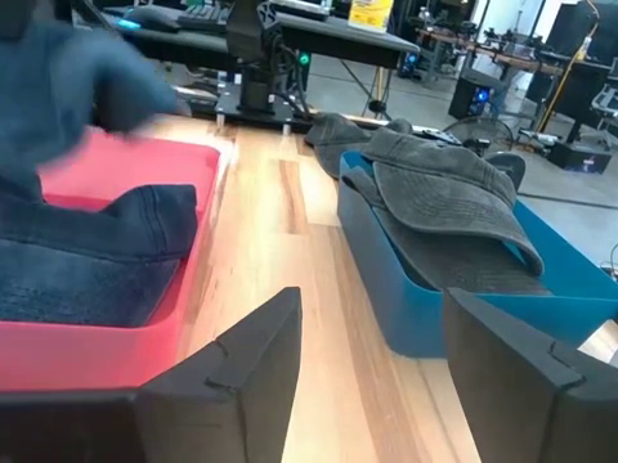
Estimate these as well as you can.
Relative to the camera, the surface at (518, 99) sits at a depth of 411 centimeters.
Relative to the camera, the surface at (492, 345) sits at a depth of 8 centimeters.
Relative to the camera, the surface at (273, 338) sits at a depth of 7 centimeters.
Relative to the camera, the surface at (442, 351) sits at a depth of 29 centimeters.
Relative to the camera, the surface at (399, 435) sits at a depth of 25 centimeters.
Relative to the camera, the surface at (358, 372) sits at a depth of 29 centimeters.
